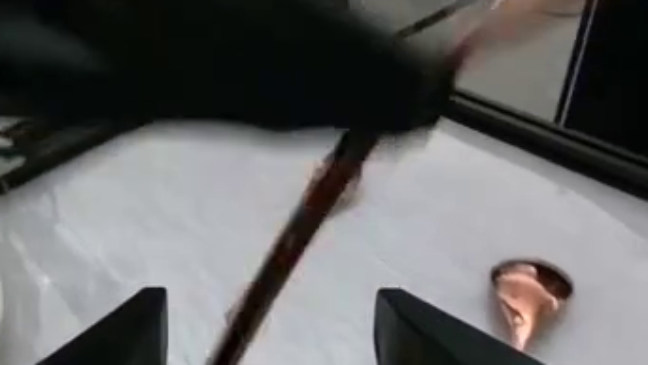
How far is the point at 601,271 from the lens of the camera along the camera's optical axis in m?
0.376

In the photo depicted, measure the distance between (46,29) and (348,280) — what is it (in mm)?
308

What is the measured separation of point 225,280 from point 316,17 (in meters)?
0.318

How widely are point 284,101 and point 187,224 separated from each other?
0.355 metres

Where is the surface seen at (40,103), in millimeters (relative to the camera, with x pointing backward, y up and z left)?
(-87, 12, 43)

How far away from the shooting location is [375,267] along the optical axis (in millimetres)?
384

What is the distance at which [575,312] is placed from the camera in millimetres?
353

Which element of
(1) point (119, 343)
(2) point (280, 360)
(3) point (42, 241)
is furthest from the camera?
(3) point (42, 241)

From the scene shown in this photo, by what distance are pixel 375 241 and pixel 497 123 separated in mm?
149

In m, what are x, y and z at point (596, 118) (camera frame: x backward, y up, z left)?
(-1.599, 0.152, -0.640)

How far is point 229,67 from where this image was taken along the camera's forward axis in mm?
80

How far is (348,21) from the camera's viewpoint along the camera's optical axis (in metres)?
0.078

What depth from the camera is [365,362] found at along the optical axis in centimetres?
32.9

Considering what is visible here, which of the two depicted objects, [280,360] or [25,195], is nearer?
[280,360]

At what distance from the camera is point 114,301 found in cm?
36.5

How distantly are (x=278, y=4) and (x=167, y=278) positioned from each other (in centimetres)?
32.9

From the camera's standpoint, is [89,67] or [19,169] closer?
[89,67]

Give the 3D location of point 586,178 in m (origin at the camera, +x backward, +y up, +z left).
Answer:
(-0.443, 0.002, -0.172)

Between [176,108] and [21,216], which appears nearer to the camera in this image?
[176,108]

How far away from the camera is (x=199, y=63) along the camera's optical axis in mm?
81

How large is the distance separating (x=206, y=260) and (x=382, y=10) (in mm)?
2427

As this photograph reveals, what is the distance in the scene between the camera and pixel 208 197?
0.444 meters

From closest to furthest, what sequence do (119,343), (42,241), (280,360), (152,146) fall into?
(119,343)
(280,360)
(42,241)
(152,146)
